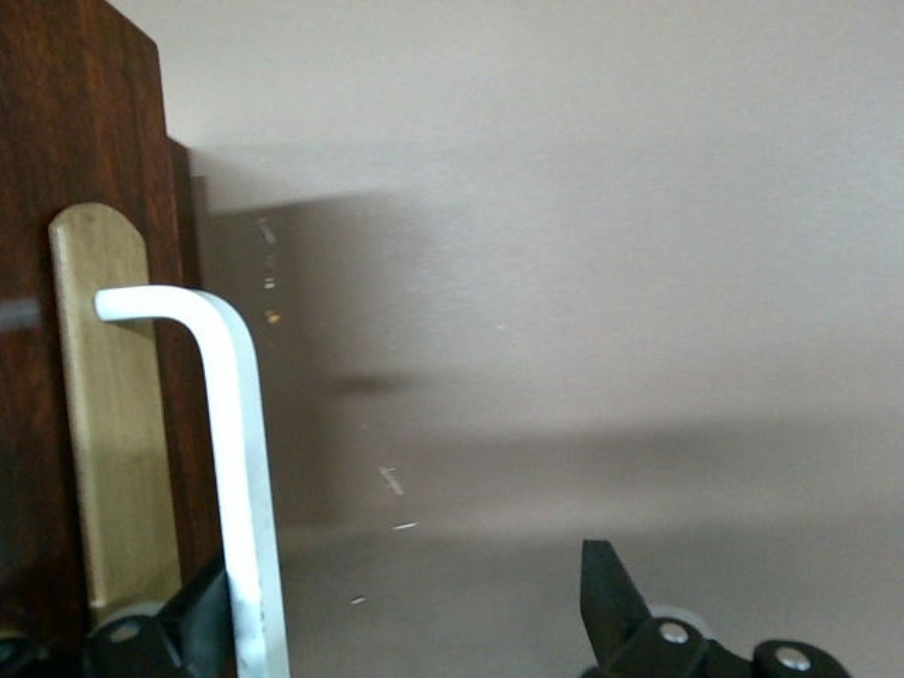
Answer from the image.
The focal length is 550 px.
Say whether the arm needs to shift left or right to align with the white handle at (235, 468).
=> left
